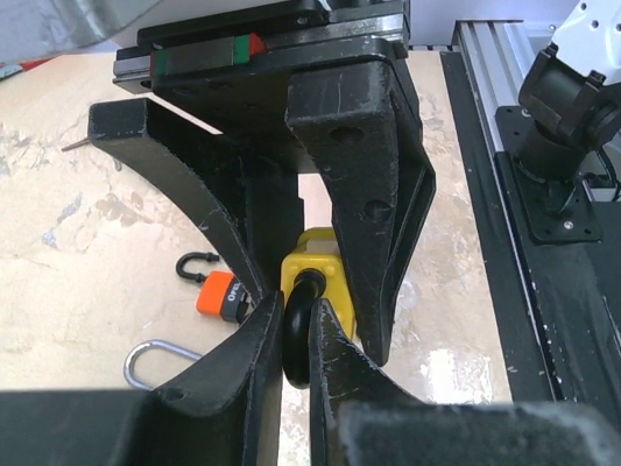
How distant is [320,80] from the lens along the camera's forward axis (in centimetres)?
9.9

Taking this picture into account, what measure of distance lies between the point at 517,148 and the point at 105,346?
0.474 meters

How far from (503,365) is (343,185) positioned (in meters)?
0.337

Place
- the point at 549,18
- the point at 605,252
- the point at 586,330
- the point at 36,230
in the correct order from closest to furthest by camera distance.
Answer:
the point at 586,330 < the point at 605,252 < the point at 36,230 < the point at 549,18

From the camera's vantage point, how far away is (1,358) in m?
0.413

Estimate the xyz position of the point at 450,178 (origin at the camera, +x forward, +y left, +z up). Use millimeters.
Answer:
(511, -159, 61)

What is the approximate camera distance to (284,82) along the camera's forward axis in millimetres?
109

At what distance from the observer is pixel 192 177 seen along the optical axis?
0.133 metres

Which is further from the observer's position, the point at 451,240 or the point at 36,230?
the point at 36,230

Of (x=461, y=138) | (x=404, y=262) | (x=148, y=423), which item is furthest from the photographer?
(x=461, y=138)

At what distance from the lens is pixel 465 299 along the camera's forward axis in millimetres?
426

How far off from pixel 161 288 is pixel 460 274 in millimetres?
293

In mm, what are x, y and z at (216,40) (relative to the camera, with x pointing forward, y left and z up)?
(109, 22, 46)

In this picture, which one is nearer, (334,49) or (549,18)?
(334,49)

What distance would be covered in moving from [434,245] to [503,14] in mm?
428

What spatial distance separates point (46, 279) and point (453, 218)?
0.422 meters

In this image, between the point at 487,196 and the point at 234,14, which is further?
the point at 487,196

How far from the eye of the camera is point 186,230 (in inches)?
19.04

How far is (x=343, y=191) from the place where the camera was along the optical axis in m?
0.125

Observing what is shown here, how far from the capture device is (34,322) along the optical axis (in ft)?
1.418

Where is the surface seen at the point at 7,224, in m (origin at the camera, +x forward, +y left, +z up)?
(0.499, 0.330, 0.009)

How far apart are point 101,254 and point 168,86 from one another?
15.85 inches

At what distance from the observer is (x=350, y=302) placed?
15.7cm
